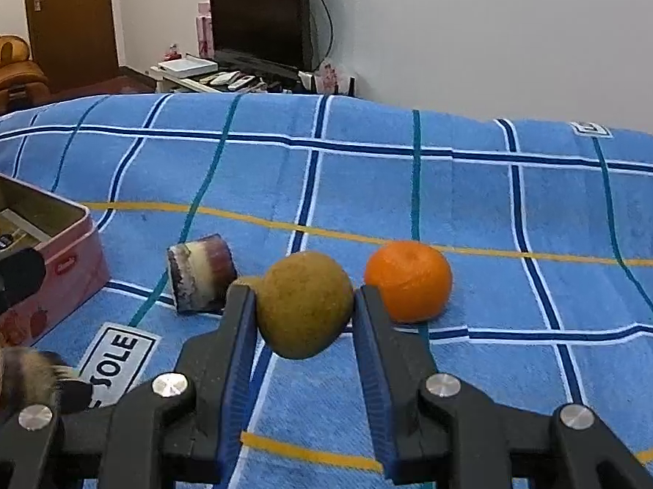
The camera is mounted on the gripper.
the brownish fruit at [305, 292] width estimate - 3 centimetres.
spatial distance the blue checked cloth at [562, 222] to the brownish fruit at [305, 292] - 25 centimetres.
